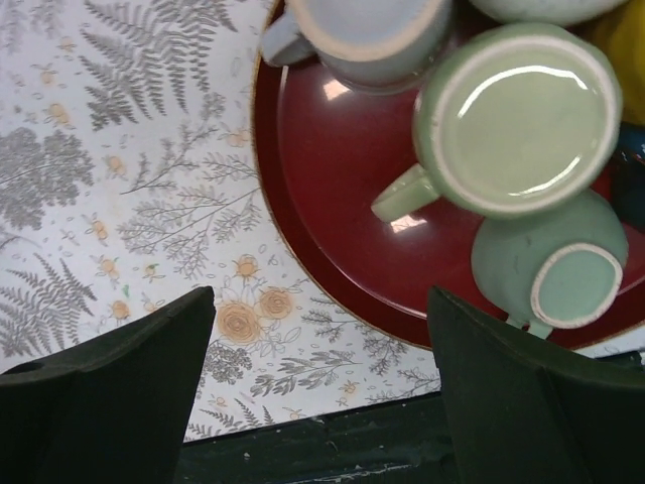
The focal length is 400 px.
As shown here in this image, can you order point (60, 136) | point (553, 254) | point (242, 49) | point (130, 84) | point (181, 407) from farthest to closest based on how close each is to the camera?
point (60, 136) > point (130, 84) > point (242, 49) > point (553, 254) > point (181, 407)

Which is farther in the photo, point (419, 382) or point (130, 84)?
point (419, 382)

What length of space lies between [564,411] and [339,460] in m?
0.353

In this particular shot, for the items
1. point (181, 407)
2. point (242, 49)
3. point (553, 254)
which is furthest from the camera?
point (242, 49)

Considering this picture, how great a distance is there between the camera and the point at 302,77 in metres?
0.259

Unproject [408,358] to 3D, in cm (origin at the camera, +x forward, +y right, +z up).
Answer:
(31.7, 6.9, -9.0)

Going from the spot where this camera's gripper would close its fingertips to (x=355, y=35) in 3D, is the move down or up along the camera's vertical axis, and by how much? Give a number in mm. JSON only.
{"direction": "up", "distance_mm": 105}

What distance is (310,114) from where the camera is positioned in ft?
0.873

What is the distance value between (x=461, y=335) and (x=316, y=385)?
0.256 m

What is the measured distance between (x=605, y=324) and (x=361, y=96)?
217mm

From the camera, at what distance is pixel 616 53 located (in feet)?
0.597

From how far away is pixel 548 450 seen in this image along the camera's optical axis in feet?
0.225

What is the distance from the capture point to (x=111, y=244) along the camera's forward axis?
34.1 cm

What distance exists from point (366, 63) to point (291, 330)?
226 mm

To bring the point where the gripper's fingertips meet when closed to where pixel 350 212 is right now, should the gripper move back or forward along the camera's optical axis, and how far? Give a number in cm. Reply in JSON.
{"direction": "forward", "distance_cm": 13.4}

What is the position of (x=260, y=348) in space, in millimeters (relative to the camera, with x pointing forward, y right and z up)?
(345, -54, -89)

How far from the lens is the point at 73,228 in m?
0.344

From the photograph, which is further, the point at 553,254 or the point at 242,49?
the point at 242,49

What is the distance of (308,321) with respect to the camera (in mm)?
325

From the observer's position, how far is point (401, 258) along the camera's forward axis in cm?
28.7

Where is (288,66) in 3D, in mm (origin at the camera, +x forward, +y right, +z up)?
(257, -22, 117)

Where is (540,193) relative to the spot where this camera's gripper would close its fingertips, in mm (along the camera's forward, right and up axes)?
(17, 93, 42)

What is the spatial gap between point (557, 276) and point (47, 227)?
15.63 inches

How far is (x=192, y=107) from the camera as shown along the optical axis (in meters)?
0.285

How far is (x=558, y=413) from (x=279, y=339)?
28.7 cm

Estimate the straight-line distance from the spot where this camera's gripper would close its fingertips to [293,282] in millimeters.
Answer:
169

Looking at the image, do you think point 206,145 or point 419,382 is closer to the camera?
point 206,145
